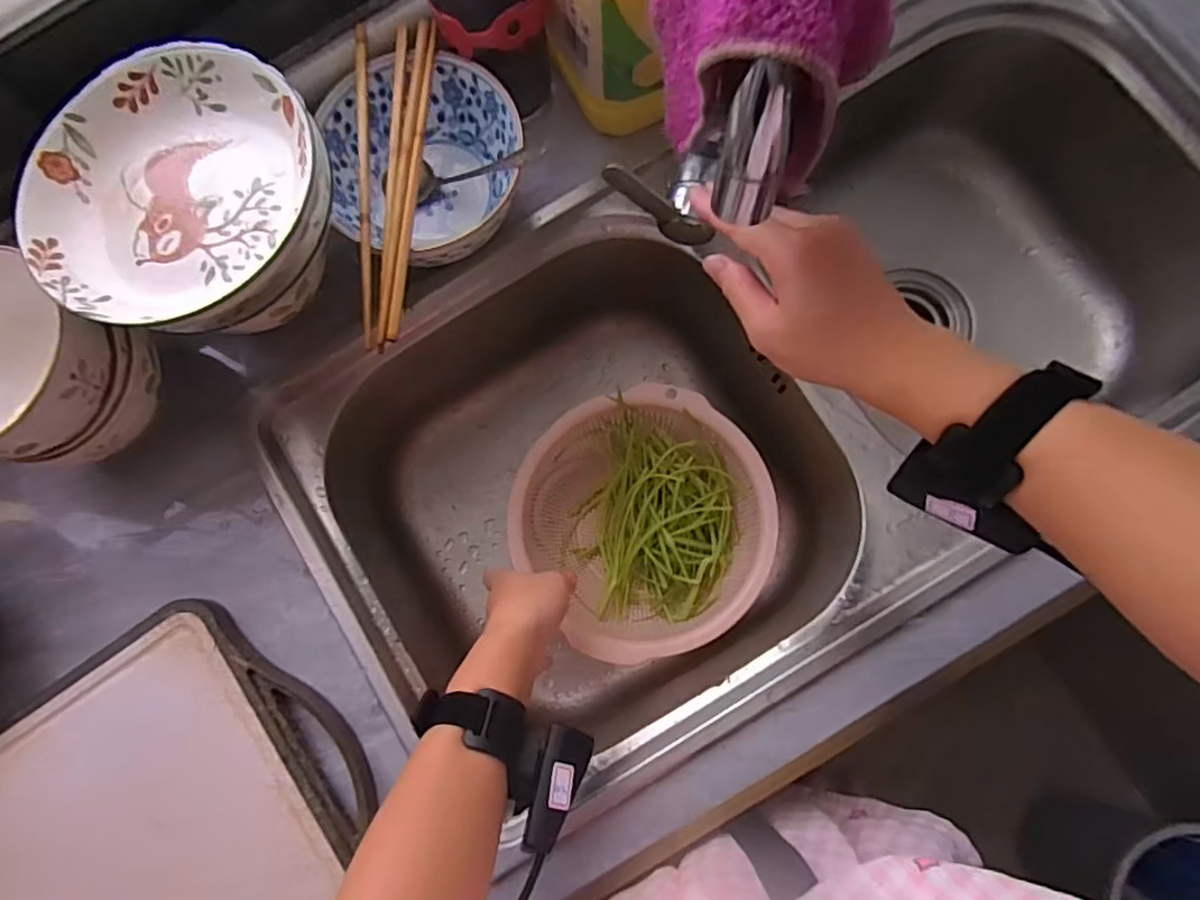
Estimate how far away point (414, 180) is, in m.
0.431
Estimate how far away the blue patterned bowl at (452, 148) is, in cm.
47.5
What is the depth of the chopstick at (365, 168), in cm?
44.0
